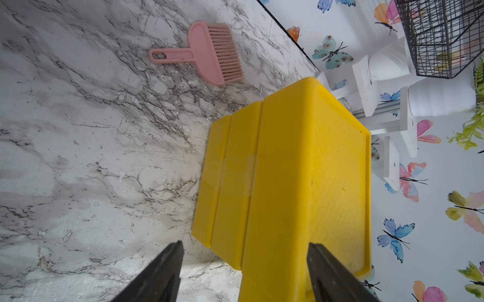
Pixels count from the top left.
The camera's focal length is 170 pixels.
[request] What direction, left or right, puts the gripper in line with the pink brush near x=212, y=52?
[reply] My answer: left.
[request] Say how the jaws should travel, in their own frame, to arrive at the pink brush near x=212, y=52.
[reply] It's 6.5 cm to the left, 10.4 cm up and 33.6 cm forward.
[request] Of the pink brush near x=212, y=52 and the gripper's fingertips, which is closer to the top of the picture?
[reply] The pink brush near x=212, y=52 is closer to the top edge than the gripper's fingertips.
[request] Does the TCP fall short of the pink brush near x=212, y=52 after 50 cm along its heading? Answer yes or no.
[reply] no
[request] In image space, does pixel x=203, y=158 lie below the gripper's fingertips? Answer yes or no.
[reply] No.
